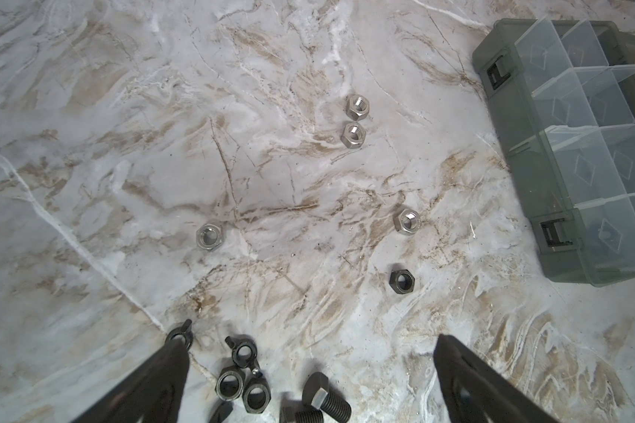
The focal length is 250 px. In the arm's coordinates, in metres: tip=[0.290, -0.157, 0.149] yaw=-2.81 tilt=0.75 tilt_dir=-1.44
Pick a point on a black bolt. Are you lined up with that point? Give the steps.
Black bolt: pixel (318, 397)
Going straight down, the gripper lands at: (281, 315)
Offset right in the image ~ 0.029 m
Offset up in the image ~ -0.054 m
Image right, in the arm's axes = (cos(yaw), sin(yaw)) = (cos(-2.81), sin(-2.81)) = (-0.946, -0.326)
Image up, in the arm's axes = (-sin(yaw), cos(yaw)) = (0.326, -0.946)
Move = offset right * image right + offset up * image up = 0.029 * (-0.946, -0.326) + (-0.054) * (0.326, -0.946) = (-0.045, 0.042) m
New position = tip + move = (0.290, -0.157) + (-0.045, 0.042) = (0.245, -0.115) m
Length of the move = sqrt((-0.045)**2 + 0.042**2) = 0.062 m
Lined up (within 0.02 m)? 0.062 >= 0.02, so no
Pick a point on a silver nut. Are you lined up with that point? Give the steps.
Silver nut: pixel (353, 135)
Going straight down, the gripper lands at: (281, 315)
Offset right in the image ~ 0.075 m
Offset up in the image ~ 0.177 m
Image right, in the arm's axes = (cos(yaw), sin(yaw)) = (cos(-2.81), sin(-2.81)) = (-0.946, -0.326)
Image up, in the arm's axes = (-sin(yaw), cos(yaw)) = (0.326, -0.946)
Move = offset right * image right + offset up * image up = 0.075 * (-0.946, -0.326) + 0.177 * (0.326, -0.946) = (-0.013, -0.192) m
New position = tip + move = (0.290, -0.157) + (-0.013, -0.192) = (0.277, -0.349) m
Length of the move = sqrt((-0.013)**2 + (-0.192)**2) = 0.192 m
Lined up (within 0.02 m)? 0.192 >= 0.02, so no
